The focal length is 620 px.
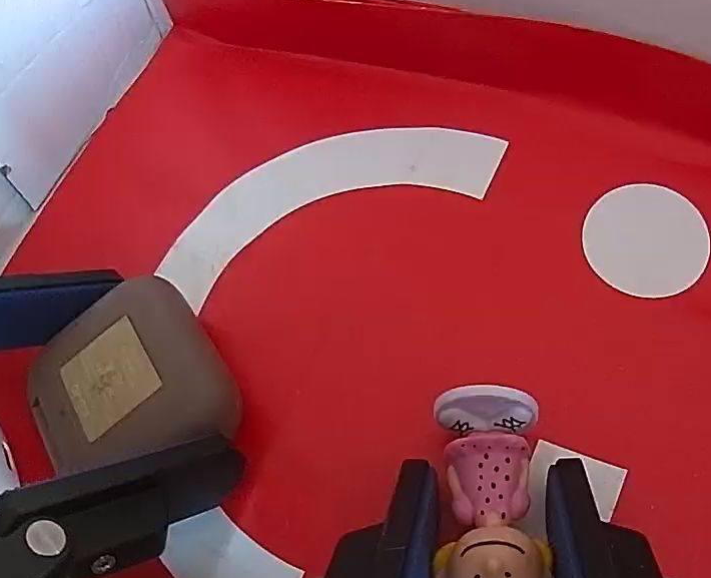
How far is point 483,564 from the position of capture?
3.85 inches

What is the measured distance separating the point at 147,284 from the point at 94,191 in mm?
61

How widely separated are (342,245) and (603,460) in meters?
0.079

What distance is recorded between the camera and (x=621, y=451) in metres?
0.117

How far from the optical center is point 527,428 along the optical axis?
0.120m

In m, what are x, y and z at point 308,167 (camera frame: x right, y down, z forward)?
(-0.013, -0.033, 0.166)

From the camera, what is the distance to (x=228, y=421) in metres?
0.132

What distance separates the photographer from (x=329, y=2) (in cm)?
15.7

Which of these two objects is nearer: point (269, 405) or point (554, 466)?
point (554, 466)

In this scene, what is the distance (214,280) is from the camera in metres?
0.159

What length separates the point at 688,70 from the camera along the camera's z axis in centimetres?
12.4

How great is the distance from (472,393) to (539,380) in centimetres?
1.7

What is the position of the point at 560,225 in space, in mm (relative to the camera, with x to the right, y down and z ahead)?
(48, -16, 141)

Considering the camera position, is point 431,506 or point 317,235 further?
point 317,235

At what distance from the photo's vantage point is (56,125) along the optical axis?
17.8 cm

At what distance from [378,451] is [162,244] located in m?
0.086

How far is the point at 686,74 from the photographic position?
4.93 inches

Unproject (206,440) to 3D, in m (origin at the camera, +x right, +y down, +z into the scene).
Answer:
(-0.032, 0.030, 0.125)

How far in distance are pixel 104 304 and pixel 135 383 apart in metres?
0.024

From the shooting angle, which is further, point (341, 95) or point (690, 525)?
point (341, 95)

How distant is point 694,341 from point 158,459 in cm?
11.6
